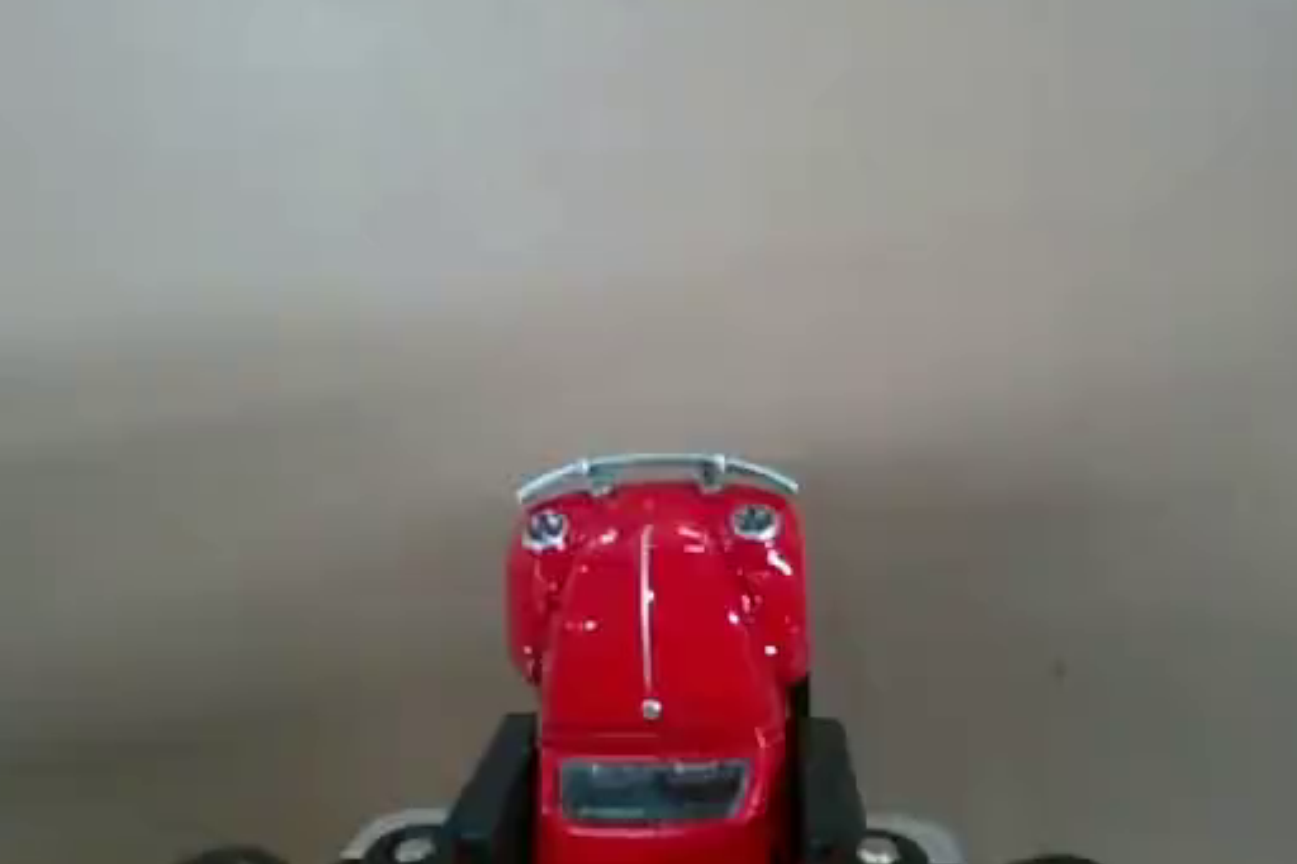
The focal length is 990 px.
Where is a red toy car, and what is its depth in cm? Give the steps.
Location: (659, 609)
Opposite edges: (539, 752), (787, 743)
Apparent size = √((787 - 539)² + (752 - 743)²) = 248 px
True size ≈ 3.3 cm
Depth = focal length × true size / apparent size = 990 × 3.3 / 248 = 13.2 cm
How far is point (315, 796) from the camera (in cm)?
40.3
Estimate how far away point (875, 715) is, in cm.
39.9
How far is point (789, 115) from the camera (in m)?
0.351
